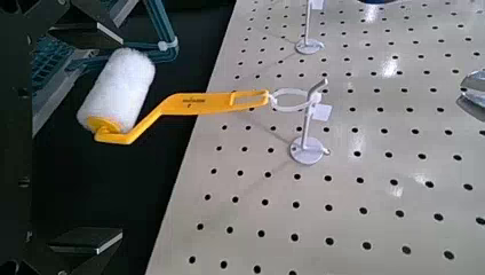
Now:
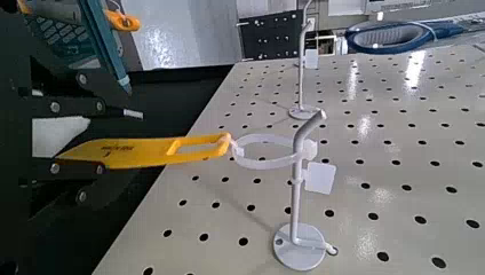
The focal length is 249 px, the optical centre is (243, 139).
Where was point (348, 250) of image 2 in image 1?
[336, 151]
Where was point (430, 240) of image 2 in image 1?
[387, 142]
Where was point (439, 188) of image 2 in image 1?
[402, 109]
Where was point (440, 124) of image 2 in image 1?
[418, 55]
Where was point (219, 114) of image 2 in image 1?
[235, 49]
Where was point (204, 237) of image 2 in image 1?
[244, 149]
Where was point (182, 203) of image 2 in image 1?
[224, 127]
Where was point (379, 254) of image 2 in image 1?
[355, 153]
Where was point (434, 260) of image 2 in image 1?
[386, 154]
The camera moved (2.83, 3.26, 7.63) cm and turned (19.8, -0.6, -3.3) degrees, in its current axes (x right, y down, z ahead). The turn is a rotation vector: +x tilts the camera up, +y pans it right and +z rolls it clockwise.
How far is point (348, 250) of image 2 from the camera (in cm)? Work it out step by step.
Same point in image 1: (336, 151)
Lens distortion: small
Corrected for the turn = (336, 151) rotated by (-19.8, 0.6, 3.3) degrees = (344, 249)
Shift in x = 344 - 348 = -4 px, too small to triangulate
Estimated depth ≈ 15.3 cm
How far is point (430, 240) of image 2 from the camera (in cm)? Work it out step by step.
Same point in image 1: (387, 142)
Lens distortion: small
Corrected for the turn = (387, 142) rotated by (-19.8, 0.6, 3.3) degrees = (398, 242)
Shift in x = 398 - 430 = -32 px
Pixels from centre = 398 - 243 = 155 px
Depth = (focal length * move right - pixels from centre * move ahead) / shift = (249 * 2.83 - 155 * 7.63) / (-32) = (704.67 - 1182.65) / (-32) = -477.98 / (-32) = 14.9 cm
